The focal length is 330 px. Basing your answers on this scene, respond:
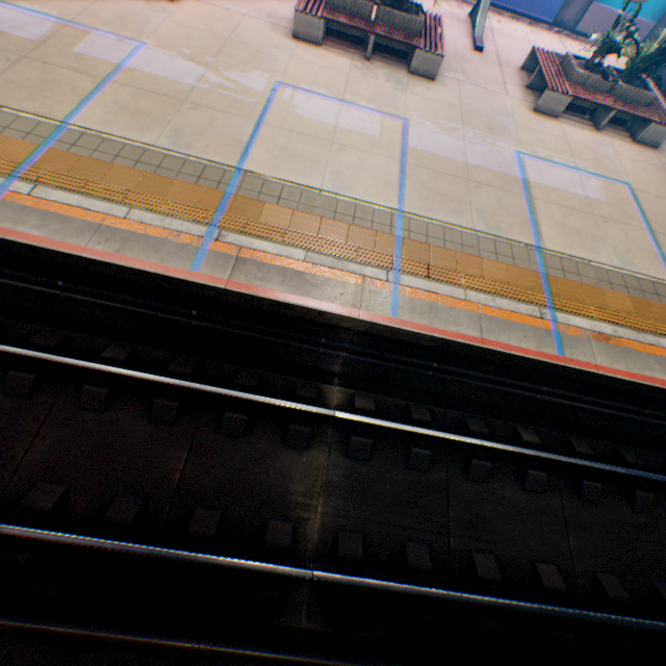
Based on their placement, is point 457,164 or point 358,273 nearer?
point 358,273

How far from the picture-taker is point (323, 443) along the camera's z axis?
523 cm

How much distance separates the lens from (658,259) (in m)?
7.13

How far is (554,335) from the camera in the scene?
5.58 m

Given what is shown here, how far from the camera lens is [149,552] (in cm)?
391

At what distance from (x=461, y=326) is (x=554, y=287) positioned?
2293 mm

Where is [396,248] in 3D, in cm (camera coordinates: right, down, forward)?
(112, -148, 582)

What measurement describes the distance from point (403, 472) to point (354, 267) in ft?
11.0

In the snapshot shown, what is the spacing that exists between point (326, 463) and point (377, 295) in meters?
2.73

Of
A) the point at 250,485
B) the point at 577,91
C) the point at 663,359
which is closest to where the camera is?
the point at 250,485

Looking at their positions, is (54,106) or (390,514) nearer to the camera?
(390,514)

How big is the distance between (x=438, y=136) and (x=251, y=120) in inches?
168

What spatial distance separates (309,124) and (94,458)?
7.18 meters

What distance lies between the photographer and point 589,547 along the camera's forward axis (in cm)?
525

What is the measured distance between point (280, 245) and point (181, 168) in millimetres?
2314

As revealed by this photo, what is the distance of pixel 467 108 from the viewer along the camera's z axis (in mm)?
8734

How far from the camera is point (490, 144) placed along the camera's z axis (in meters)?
8.09

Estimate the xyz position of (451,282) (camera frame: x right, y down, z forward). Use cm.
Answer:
(201, -86, 567)

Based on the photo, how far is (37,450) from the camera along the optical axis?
4480 mm

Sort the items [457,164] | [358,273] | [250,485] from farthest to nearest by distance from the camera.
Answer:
[457,164] > [358,273] > [250,485]

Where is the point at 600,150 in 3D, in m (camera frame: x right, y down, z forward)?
(7.29, -4.97, 9.06)

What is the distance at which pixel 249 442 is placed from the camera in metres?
5.03

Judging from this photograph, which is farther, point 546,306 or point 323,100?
point 323,100
